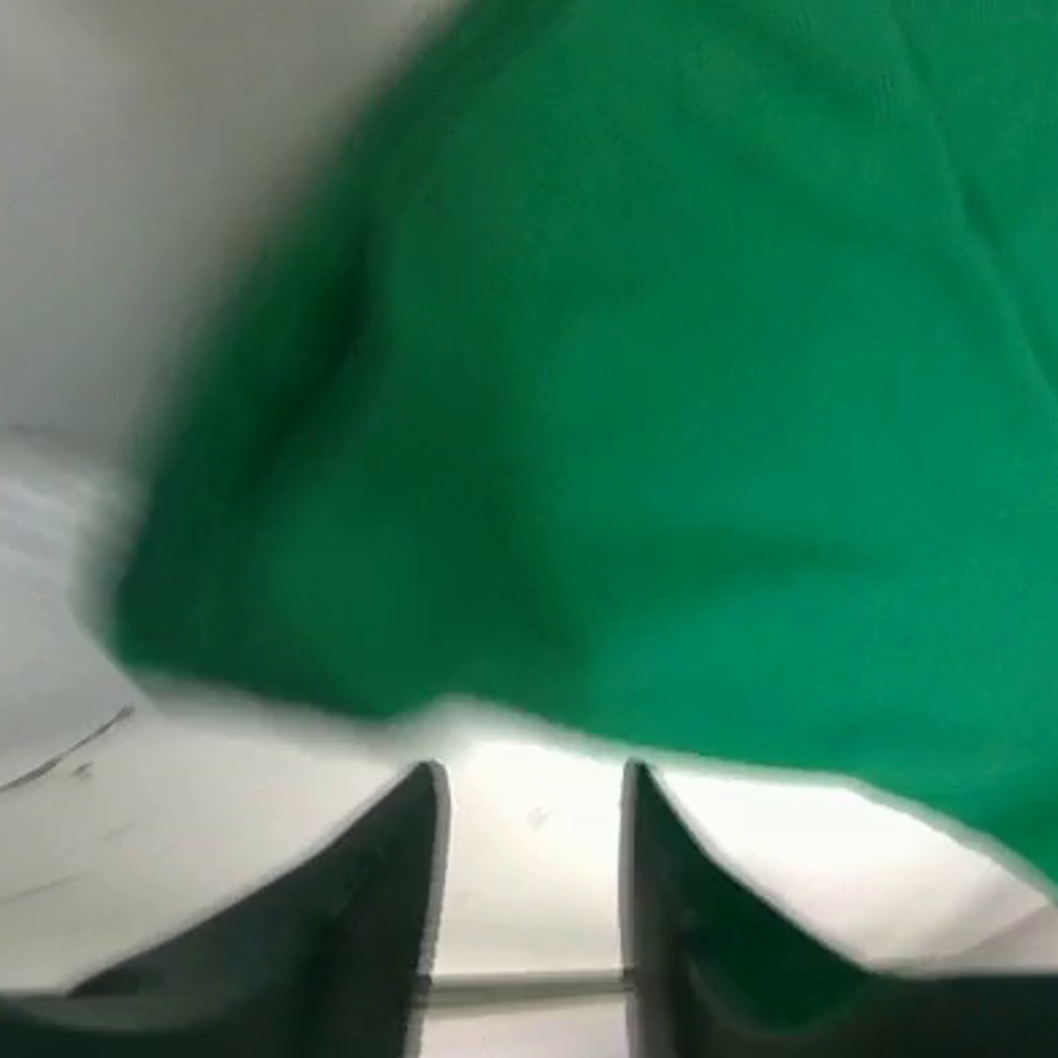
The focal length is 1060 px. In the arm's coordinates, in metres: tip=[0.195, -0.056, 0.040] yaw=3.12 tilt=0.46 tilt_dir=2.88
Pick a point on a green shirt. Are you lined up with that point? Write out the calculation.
Green shirt: pixel (786, 406)
Going straight down, the gripper lands at: (442, 608)
Error right in the picture ≈ 0.059 m
Error up in the picture ≈ 0.019 m
Picture right, in the arm's axes = (cos(yaw), sin(yaw)) = (cos(3.12), sin(3.12)) = (-1.000, 0.022)
Picture up, in the arm's axes = (-sin(yaw), cos(yaw)) = (-0.022, -1.000)
Move = error right × picture right + error up × picture up = 0.059 × (-1.000, 0.022) + 0.019 × (-0.022, -1.000) = (-0.059, -0.018) m
New position = tip + move = (0.195, -0.056) + (-0.059, -0.018) = (0.136, -0.074) m
Distance to move = √((-0.059)² + (-0.018)²) = 0.062 m
Lined up (within 0.02 m)? 0.062 ≥ 0.02, so no
